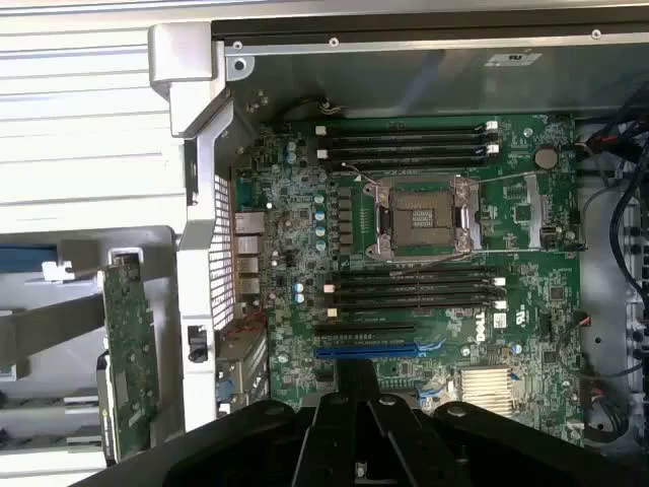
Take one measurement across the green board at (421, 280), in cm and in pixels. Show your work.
Real span ~ 28.4 cm
Opposite edges: (261, 284), (578, 278)
Span in pixels = sqrt((578 - 261)**2 + (284 - 278)**2) = 317 px
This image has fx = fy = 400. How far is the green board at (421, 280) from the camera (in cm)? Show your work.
Depth = focal length * real span / span in pixels = 400 * 28.4 / 317 = 35.8 cm
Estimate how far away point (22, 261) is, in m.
0.300
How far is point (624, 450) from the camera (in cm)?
35.9
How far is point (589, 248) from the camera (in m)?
0.354
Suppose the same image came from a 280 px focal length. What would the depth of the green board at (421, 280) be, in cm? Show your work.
Depth = focal length * real span / span in pixels = 280 * 28.4 / 317 = 25.1 cm
